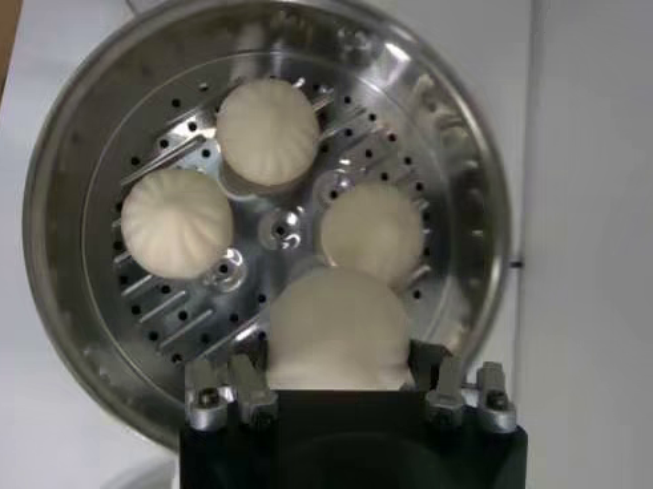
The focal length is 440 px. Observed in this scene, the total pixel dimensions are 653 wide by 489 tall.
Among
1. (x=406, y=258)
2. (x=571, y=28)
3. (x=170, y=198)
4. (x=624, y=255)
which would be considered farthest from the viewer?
(x=571, y=28)

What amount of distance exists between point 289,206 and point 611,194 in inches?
12.28

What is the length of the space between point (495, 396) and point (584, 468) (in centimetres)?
33.3

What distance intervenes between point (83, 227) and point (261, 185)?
12.7 cm

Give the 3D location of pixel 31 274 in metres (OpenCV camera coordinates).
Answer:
(-0.163, 0.016, 0.235)

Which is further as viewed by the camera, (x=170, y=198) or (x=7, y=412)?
(x=7, y=412)

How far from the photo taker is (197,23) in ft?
0.92

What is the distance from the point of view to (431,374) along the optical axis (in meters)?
0.19

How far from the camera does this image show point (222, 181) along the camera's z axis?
1.079 feet

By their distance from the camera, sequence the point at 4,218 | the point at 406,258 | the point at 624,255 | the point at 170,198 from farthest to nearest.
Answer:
the point at 4,218 → the point at 624,255 → the point at 406,258 → the point at 170,198

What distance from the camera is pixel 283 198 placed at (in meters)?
0.33

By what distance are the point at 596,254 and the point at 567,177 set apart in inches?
3.98

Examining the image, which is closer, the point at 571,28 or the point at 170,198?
the point at 170,198

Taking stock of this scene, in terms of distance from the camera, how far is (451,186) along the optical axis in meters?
0.34

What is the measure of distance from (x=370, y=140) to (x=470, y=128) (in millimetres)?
83

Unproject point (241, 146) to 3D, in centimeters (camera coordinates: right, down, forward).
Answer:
(-5.9, -6.8, 30.1)

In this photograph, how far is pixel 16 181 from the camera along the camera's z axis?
43.9cm

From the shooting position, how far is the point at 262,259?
12.87 inches

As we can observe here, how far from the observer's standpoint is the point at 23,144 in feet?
1.46

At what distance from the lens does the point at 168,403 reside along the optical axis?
279 mm

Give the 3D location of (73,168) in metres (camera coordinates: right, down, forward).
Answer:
(-0.163, -0.049, 0.275)

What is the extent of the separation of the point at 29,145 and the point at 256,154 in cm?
30.2
